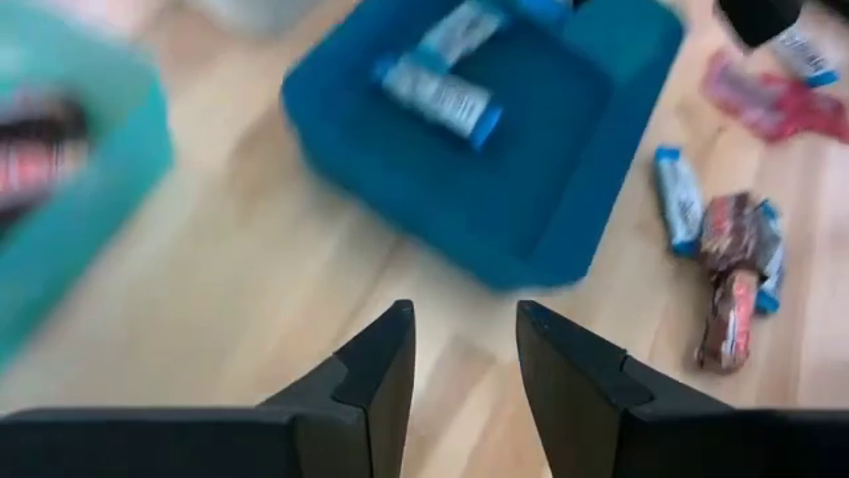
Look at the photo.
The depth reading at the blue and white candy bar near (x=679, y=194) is 33.3 cm.
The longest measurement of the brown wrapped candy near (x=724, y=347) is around 7.6 cm.
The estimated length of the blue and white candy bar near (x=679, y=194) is 9.1 cm.
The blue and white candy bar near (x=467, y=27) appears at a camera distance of 32.3 cm.
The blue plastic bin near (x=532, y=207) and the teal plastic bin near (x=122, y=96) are 25.0 cm apart.
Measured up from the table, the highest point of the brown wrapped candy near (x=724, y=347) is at 2.8 cm.
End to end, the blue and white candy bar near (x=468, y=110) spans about 9.0 cm.
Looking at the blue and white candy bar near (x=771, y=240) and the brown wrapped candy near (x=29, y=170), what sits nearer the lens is the brown wrapped candy.
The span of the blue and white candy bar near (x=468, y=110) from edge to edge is 3.2 cm.
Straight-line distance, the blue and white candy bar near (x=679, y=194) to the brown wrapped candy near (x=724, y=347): 11.8 cm.
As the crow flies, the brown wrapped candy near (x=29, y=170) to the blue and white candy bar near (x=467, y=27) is 28.1 cm.
